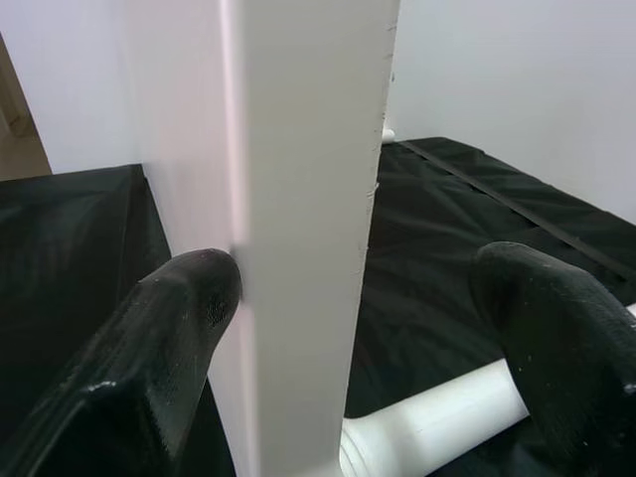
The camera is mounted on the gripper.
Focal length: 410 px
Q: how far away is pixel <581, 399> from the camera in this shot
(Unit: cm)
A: 6.3 centimetres.
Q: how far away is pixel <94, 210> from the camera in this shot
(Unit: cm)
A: 42.4 centimetres.
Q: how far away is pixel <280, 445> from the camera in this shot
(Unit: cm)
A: 14.5 centimetres.
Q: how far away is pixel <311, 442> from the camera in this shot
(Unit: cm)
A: 15.2 centimetres.
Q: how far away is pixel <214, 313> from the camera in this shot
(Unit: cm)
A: 8.6 centimetres.
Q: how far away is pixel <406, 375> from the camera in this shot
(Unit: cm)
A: 25.9 centimetres.
